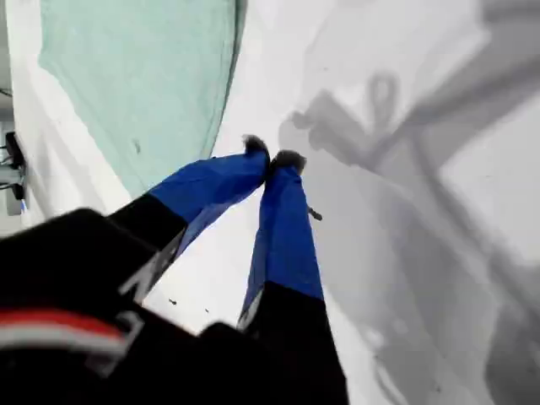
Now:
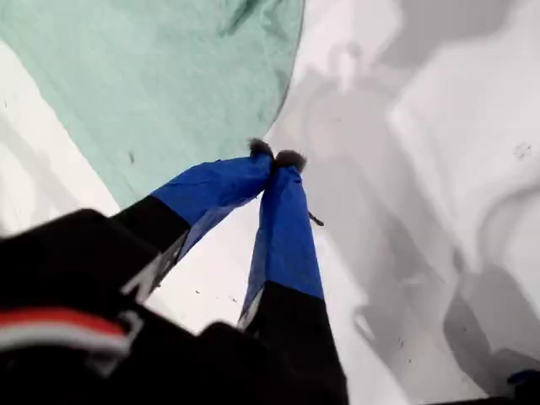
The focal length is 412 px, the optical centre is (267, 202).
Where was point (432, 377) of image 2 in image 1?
out of view
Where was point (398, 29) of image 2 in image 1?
out of view
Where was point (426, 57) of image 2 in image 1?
out of view
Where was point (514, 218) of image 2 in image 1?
out of view
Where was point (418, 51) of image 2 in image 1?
out of view
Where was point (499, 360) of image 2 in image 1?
out of view
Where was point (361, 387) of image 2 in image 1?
out of view
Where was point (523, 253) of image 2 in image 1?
out of view
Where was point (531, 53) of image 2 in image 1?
out of view
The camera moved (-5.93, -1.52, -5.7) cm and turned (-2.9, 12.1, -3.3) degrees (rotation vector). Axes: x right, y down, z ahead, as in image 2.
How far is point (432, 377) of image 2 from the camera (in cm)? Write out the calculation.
In image 1: out of view, so can't triangulate
Depth ~ 23.5 cm
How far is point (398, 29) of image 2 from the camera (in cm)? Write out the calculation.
In image 1: out of view, so can't triangulate
Depth ~ 20.5 cm
